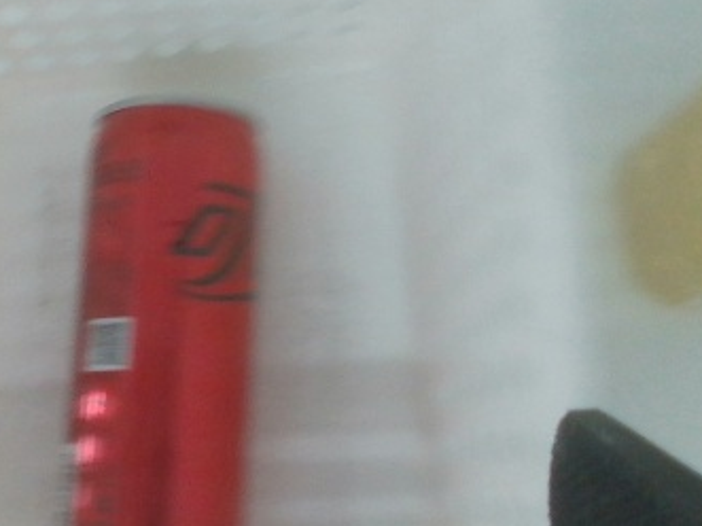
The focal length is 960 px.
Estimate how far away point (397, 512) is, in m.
0.30
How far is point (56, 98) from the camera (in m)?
0.34
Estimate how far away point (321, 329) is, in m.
0.31
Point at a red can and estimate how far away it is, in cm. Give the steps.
Pixel: (166, 310)
Edges: (78, 351), (249, 360)
Span in pixels = sqrt((249 - 78)^2 + (360 - 351)^2) = 171 px
Actual span: about 4.7 cm
Distance from the camera = focal length * actual span / span in pixels = 960 * 4.7 / 171 = 26.4 cm
